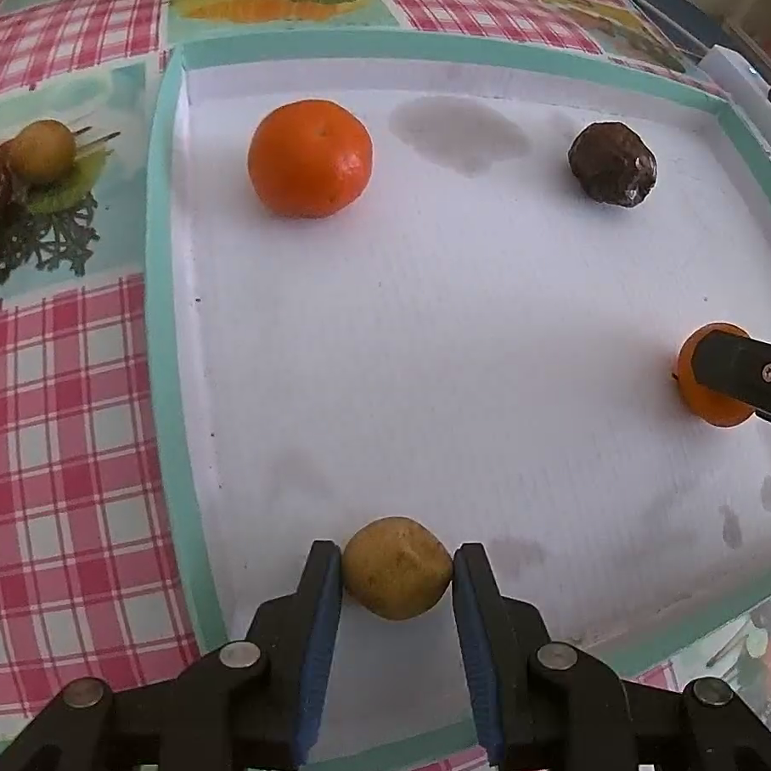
right or left: where does the dark brown wrinkled fruit at (614, 165) have to go to get to the white tray at (467, 296)?
Left.
For the dark brown wrinkled fruit at (614, 165), the stationary target, which direction must the small brown round fruit at (396, 567) be moved horizontally in the image?
Right.
Would getting the small brown round fruit at (396, 567) to the dark brown wrinkled fruit at (614, 165) involve moving it closer to the camera or farther from the camera?
Farther.
